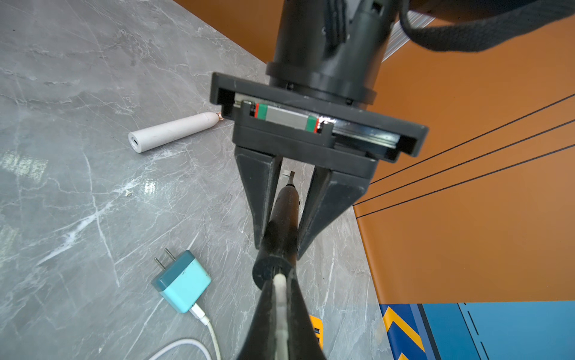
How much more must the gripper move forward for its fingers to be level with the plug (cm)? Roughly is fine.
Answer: 8 cm along the approach axis.
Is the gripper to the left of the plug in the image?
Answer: No.
